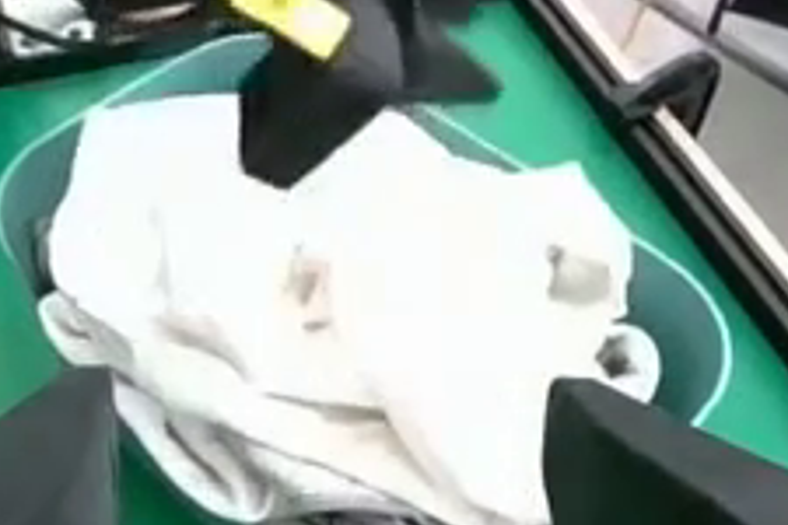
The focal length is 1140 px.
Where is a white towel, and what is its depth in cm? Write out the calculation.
Pixel: (337, 323)
Edge pixels: (59, 290), (648, 349)
Span in the image = sqrt((648 - 59)**2 + (349 - 290)**2) = 592 px
Physical span ~ 22.5 cm
Depth = focal length * physical span / span in the image = 1140 * 22.5 / 592 = 43.3 cm
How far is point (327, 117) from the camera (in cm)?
32.3
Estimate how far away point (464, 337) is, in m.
0.380
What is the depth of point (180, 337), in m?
0.423
